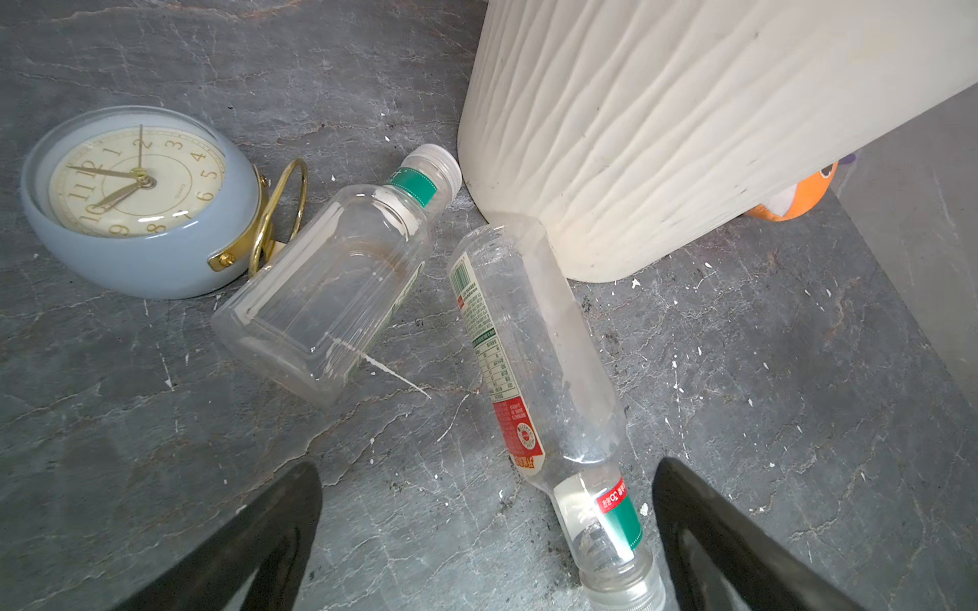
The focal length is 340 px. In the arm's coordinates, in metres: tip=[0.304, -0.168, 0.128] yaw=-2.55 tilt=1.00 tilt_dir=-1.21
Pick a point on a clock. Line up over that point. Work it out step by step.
Clock: at (144, 198)
Where the gripper would land: (416, 487)
Offset right in the image ≈ -0.144 m
Offset up in the image ≈ 0.111 m
Image right, in the arm's axes = (cos(yaw), sin(yaw)) = (cos(-2.55), sin(-2.55)) = (-0.830, -0.558)
Image up, in the arm's axes = (-sin(yaw), cos(yaw)) = (0.558, -0.830)
Move = offset right · image right + offset up · image up = -0.144 · (-0.830, -0.558) + 0.111 · (0.558, -0.830) = (0.181, -0.012) m
Goal = tip + move = (0.304, -0.168) + (0.181, -0.012) = (0.485, -0.180) m
Length of the move = √(0.181² + (-0.012)²) = 0.181 m
Lined up to begin with (within 0.02 m)? 0.181 ≥ 0.02, so no
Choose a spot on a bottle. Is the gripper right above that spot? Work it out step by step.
Bottle: at (300, 323)
Where the gripper would land: (416, 487)
Offset right in the image ≈ -0.066 m
Offset up in the image ≈ 0.060 m
Image right, in the arm's axes = (cos(yaw), sin(yaw)) = (cos(-2.55), sin(-2.55)) = (-0.830, -0.558)
Image up, in the arm's axes = (-sin(yaw), cos(yaw)) = (0.558, -0.830)
Move = offset right · image right + offset up · image up = -0.066 · (-0.830, -0.558) + 0.060 · (0.558, -0.830) = (0.088, -0.013) m
Goal = tip + move = (0.304, -0.168) + (0.088, -0.013) = (0.392, -0.181) m
Length of the move = √(0.088² + (-0.013)²) = 0.089 m
Lined up (within 0.02 m)? 0.089 ≥ 0.02, so no
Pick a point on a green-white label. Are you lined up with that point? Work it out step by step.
Green-white label: at (405, 179)
Where the gripper would land: (416, 487)
Offset right in the image ≈ -0.030 m
Offset up in the image ≈ 0.155 m
Image right, in the arm's axes = (cos(yaw), sin(yaw)) = (cos(-2.55), sin(-2.55)) = (-0.830, -0.558)
Image up, in the arm's axes = (-sin(yaw), cos(yaw)) = (0.558, -0.830)
Move = offset right · image right + offset up · image up = -0.030 · (-0.830, -0.558) + 0.155 · (0.558, -0.830) = (0.111, -0.112) m
Goal = tip + move = (0.304, -0.168) + (0.111, -0.112) = (0.415, -0.280) m
Length of the move = √(0.111² + (-0.112)²) = 0.158 m
Lined up (within 0.02 m)? 0.158 ≥ 0.02, so no
